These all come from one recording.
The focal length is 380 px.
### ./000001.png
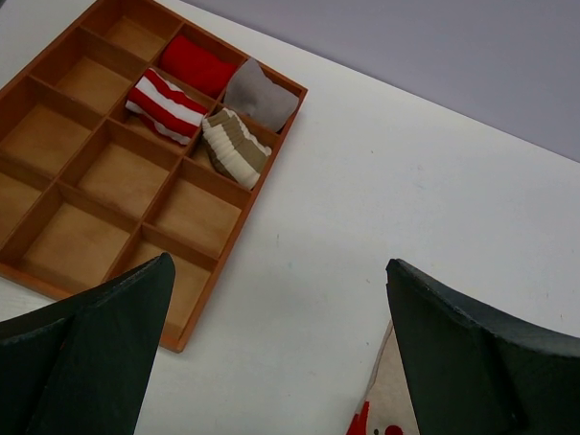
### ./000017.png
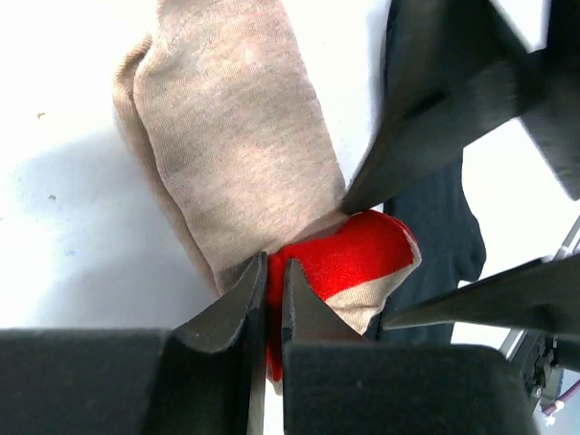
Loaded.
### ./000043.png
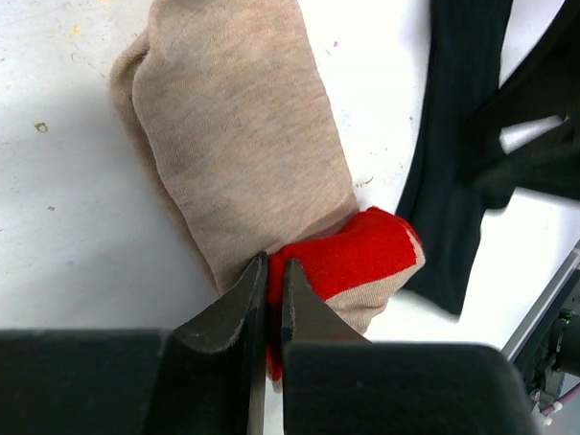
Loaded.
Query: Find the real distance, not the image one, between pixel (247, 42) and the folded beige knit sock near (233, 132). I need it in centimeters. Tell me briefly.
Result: Around 3.2 centimetres, point to point.
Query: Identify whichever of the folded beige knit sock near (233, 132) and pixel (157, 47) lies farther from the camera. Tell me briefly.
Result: Farther: the folded beige knit sock near (233, 132)
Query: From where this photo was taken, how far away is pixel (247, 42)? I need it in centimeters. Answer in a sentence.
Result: I'd estimate 13.1 centimetres.
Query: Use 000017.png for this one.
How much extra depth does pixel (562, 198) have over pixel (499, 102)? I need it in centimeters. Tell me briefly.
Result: 32.2 centimetres farther.
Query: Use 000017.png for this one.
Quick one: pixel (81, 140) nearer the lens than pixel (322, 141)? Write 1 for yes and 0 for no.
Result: 1
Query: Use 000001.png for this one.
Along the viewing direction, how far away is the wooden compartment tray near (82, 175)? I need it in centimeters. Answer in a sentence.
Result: The wooden compartment tray near (82, 175) sits about 38.9 centimetres away.
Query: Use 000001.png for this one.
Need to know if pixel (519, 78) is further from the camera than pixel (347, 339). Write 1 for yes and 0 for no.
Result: 1
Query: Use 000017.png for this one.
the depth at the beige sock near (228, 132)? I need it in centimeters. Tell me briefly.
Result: Around 13.7 centimetres.
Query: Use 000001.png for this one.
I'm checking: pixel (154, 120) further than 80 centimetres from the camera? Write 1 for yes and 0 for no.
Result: 0
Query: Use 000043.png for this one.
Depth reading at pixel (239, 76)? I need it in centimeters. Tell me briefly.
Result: 13.0 centimetres or so.
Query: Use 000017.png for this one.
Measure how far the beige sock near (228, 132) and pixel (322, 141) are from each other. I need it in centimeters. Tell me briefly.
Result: About 4.8 centimetres apart.
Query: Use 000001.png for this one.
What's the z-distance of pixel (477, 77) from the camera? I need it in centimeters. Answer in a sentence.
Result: It's about 58.7 centimetres away.
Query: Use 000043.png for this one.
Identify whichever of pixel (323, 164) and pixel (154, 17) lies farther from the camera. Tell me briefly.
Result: Looks like pixel (323, 164).
